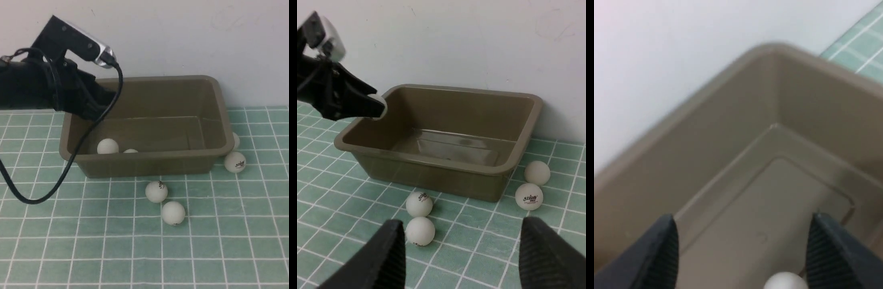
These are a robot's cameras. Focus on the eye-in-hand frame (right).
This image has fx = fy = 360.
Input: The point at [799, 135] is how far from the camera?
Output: 40.8 centimeters
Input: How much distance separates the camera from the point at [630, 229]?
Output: 33.0 centimeters
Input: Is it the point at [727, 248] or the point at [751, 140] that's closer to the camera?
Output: the point at [727, 248]
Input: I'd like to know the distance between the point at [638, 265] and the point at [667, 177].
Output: 25.2 centimeters
